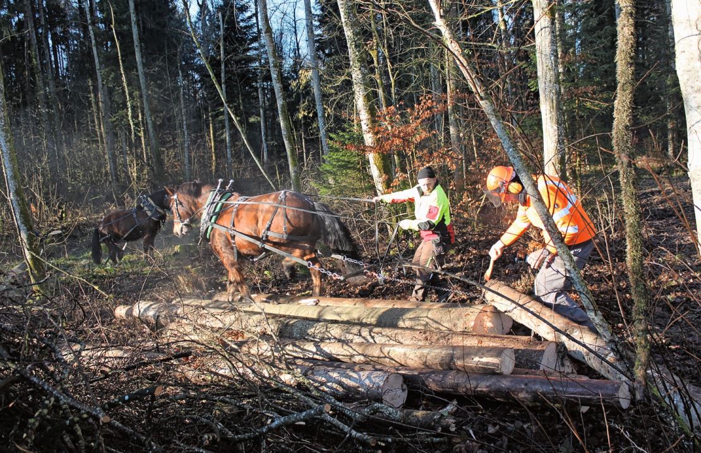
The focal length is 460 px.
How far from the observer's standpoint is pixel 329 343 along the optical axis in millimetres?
4707

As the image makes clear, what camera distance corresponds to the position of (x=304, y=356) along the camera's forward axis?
15.3 feet

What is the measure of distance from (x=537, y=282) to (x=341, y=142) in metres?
5.97

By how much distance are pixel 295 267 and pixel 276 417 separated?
17.6 feet

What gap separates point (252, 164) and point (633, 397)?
25790 mm

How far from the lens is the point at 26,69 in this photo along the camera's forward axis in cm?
2139

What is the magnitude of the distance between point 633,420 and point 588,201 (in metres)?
6.66

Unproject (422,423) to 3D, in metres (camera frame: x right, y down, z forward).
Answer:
(0.52, 1.42, 3.32)

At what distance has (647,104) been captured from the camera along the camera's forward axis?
18.9 metres

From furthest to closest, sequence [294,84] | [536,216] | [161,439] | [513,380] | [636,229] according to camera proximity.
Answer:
[294,84], [536,216], [513,380], [161,439], [636,229]

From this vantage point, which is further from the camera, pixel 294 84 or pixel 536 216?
pixel 294 84

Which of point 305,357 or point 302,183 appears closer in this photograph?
point 305,357

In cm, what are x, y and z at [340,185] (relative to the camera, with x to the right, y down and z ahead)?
(-23, -93, 1030)

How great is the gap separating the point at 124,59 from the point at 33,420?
24.3 m

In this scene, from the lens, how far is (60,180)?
58.5ft

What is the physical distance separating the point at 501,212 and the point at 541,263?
3780 mm

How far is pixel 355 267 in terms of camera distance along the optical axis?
22.6 feet

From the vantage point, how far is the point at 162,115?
2555 cm

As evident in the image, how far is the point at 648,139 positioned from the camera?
489cm

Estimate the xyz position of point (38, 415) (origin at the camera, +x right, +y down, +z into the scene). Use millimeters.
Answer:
(-1643, 995, 2412)

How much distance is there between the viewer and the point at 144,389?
2871 millimetres

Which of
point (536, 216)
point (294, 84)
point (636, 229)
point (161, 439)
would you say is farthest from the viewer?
point (294, 84)

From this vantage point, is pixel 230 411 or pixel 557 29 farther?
pixel 557 29
